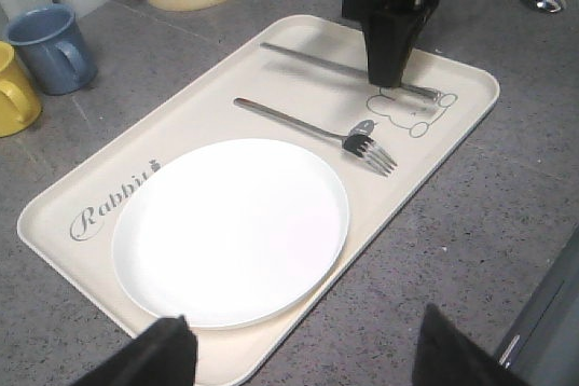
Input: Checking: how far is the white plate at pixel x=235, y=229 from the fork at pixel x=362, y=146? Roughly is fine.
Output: 128 mm
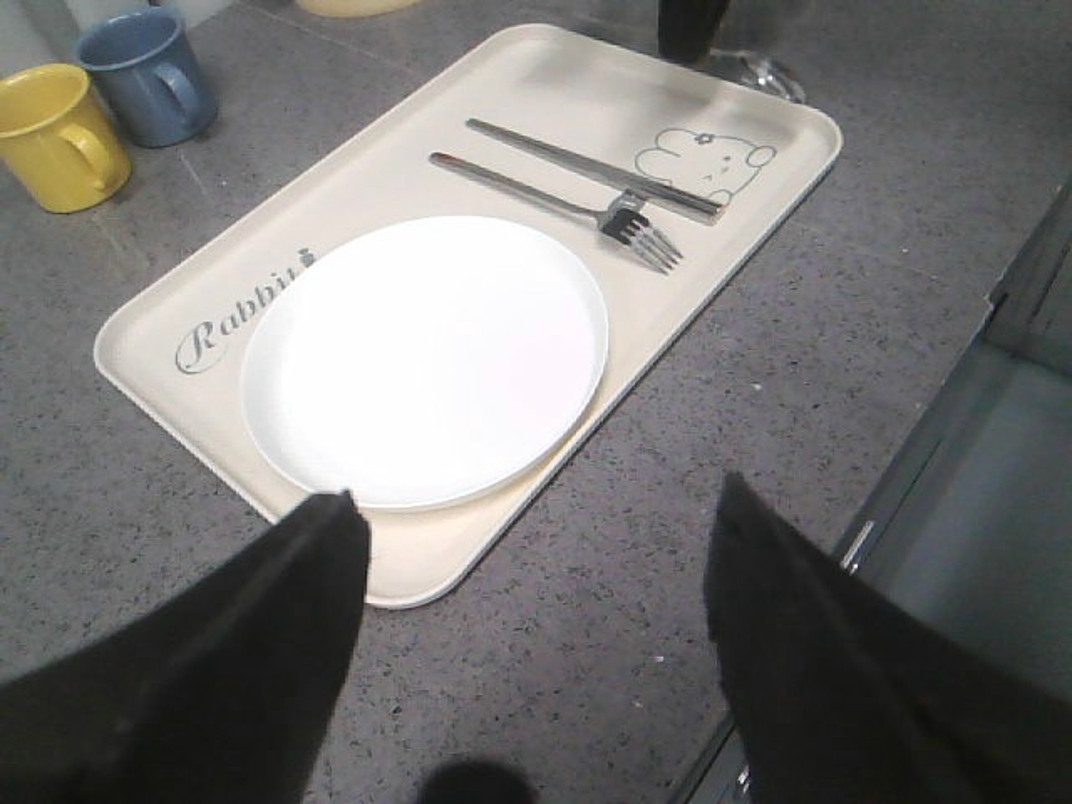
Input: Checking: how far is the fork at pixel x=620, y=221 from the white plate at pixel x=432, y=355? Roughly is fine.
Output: 126 mm
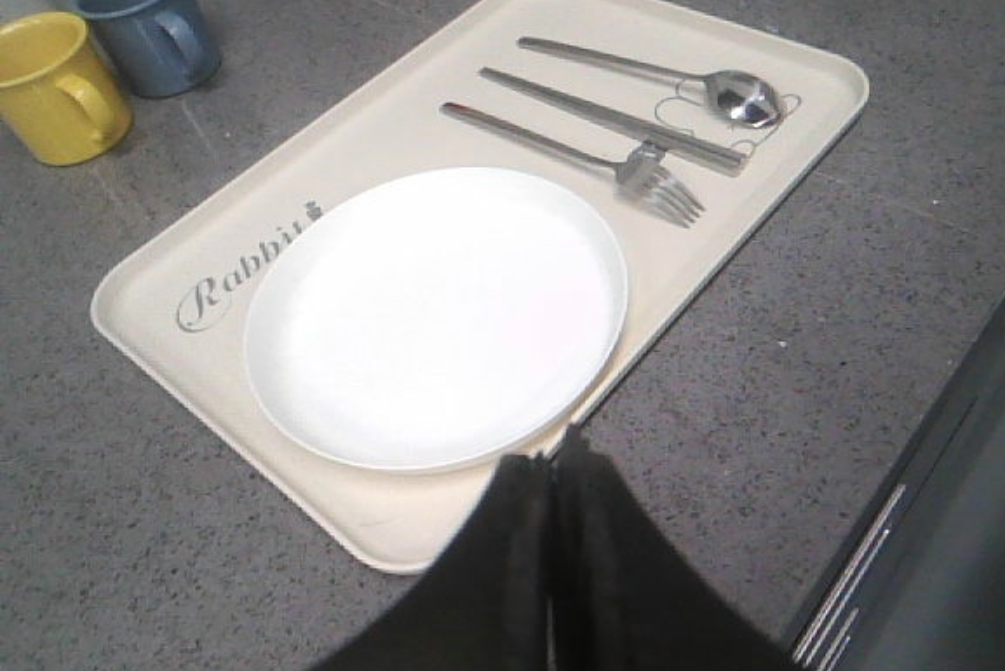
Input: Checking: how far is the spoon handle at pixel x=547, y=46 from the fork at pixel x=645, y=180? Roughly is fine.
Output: 147 mm
